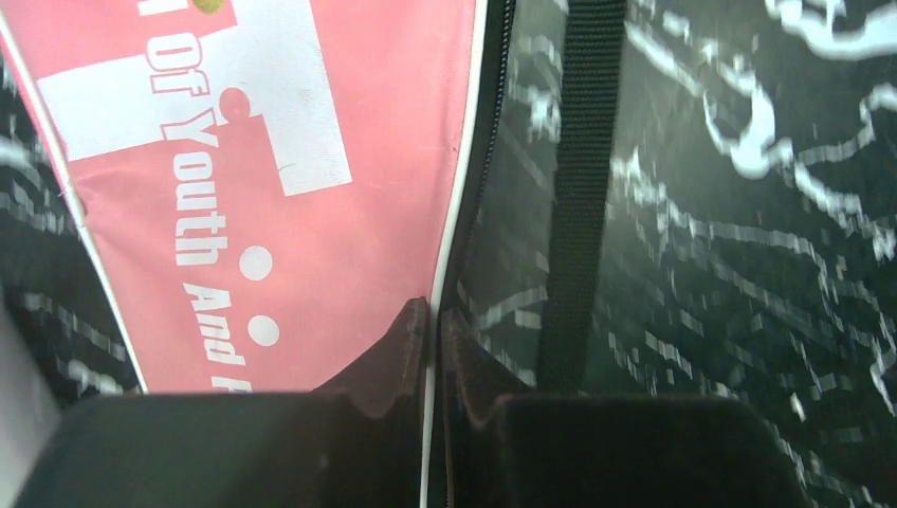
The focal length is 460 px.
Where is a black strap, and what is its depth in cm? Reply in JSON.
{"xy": [596, 32], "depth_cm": 14.6}
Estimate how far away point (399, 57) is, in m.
0.141
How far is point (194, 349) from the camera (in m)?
0.184
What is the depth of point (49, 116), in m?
0.164
